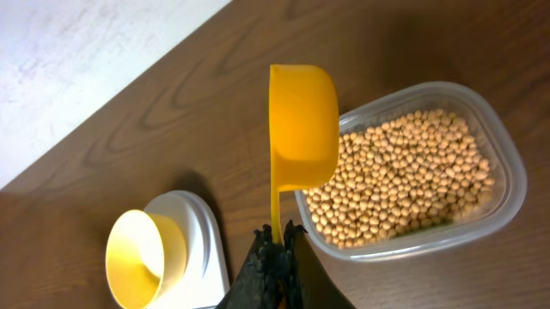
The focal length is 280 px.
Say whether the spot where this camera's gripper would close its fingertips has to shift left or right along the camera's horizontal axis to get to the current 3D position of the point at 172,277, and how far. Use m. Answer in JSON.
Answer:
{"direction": "left", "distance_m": 0.117}

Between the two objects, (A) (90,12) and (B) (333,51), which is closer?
(B) (333,51)

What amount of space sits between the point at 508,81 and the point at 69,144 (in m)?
0.801

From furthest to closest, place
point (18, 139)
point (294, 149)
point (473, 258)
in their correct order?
point (18, 139), point (473, 258), point (294, 149)

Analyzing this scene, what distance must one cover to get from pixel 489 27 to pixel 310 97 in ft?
0.857

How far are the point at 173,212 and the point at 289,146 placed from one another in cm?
32.0

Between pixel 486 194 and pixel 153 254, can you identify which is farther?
pixel 153 254

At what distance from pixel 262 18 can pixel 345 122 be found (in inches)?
9.72

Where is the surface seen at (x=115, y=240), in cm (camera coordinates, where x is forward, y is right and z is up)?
(36.9, -20.9, -11.7)

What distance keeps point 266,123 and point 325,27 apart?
14.0 centimetres

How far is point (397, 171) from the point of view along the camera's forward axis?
23.4 centimetres

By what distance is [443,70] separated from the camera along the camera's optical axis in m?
0.271

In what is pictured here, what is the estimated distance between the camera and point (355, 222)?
0.229m

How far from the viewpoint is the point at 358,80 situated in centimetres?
31.4

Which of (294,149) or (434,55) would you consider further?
(434,55)

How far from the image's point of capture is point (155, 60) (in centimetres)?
51.6

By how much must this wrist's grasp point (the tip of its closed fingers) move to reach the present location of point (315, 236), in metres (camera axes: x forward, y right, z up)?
(0.142, 0.037, -0.036)

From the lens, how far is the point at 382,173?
0.233 metres

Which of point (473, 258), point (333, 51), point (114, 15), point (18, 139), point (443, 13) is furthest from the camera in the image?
point (18, 139)

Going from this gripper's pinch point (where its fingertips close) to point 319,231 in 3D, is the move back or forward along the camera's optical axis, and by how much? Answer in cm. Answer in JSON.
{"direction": "forward", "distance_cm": 14.1}

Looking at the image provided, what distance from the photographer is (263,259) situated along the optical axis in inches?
3.05

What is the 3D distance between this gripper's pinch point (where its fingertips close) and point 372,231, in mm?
154

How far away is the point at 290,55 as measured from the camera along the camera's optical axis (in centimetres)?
36.7

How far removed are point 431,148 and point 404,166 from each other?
2.9cm

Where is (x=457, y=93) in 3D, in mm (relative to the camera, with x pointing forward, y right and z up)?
(198, 133, 42)

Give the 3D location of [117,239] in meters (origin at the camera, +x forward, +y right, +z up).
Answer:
(0.370, -0.207, -0.116)

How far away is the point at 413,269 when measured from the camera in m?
0.258
